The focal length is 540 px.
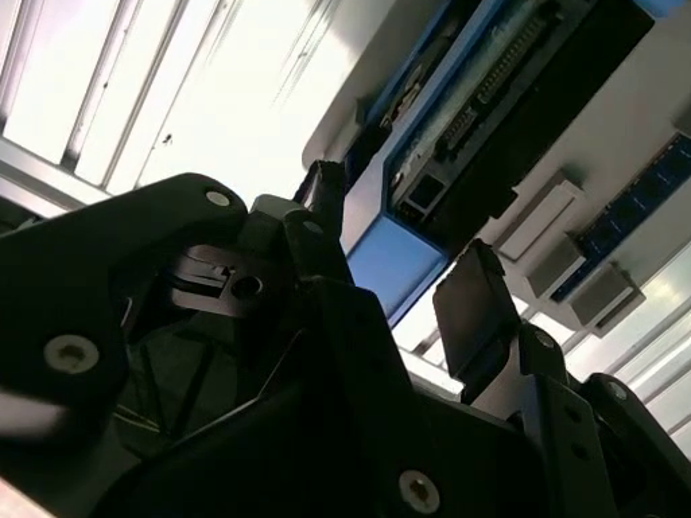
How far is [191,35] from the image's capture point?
0.263m

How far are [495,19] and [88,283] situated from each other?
4.67 inches

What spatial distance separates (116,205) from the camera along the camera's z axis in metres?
0.090

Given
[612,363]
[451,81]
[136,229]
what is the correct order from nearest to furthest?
[136,229] → [451,81] → [612,363]

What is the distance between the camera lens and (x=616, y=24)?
0.109 m

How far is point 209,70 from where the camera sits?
0.890 ft

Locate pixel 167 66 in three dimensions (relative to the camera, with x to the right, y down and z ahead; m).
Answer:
(-0.089, -0.097, 0.271)

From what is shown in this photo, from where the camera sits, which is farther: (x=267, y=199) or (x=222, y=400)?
(x=222, y=400)

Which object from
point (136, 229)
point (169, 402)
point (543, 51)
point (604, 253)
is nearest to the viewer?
point (136, 229)

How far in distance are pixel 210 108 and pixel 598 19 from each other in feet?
0.700

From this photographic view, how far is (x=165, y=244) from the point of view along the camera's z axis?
88 millimetres

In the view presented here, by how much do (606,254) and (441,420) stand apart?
22.6cm

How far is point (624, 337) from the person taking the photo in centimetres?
34.2

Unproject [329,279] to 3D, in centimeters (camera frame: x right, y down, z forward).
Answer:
(-0.3, 0.4, 9.4)

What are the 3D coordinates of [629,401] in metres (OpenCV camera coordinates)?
(0.061, 0.030, 0.111)

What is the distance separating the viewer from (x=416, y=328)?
0.348 metres

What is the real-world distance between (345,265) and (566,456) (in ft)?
0.168

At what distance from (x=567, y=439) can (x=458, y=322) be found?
57mm

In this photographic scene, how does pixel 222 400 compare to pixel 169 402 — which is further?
pixel 222 400

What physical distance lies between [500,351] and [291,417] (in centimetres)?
6.1

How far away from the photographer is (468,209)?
0.133 metres

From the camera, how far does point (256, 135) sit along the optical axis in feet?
0.942

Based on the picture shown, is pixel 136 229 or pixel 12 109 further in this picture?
pixel 12 109
